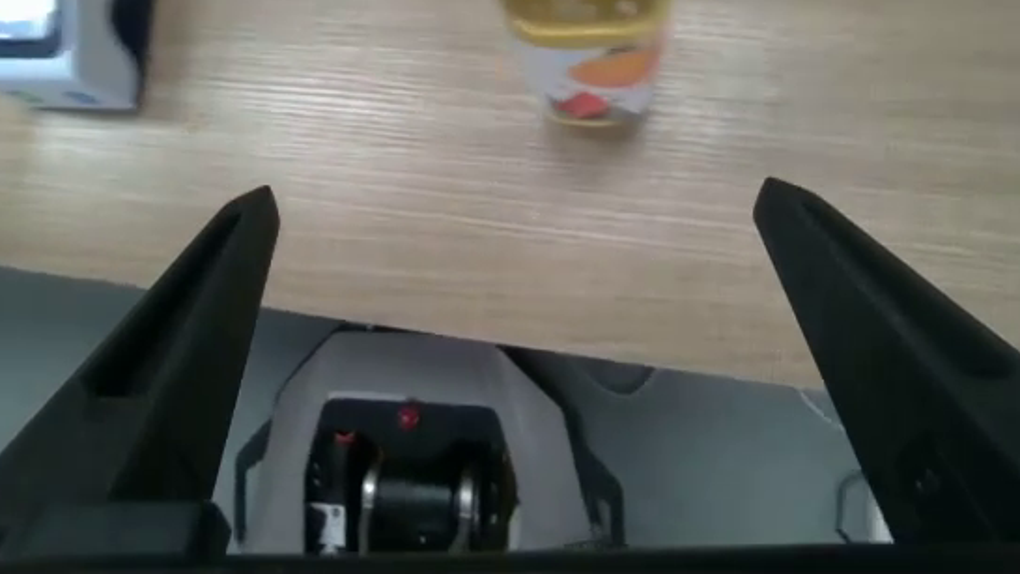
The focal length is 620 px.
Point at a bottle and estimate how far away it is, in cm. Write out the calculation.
Location: (593, 4)
Opposite edges: (505, 14), (667, 14)
Apparent size = 667 - 505 = 162 px
Real size ≈ 5.3 cm
Distance = focal length · real size / apparent size = 620 · 5.3 / 162 = 20.3 cm
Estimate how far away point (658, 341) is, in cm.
31.8
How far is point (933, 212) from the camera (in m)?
0.295
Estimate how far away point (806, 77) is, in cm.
31.4
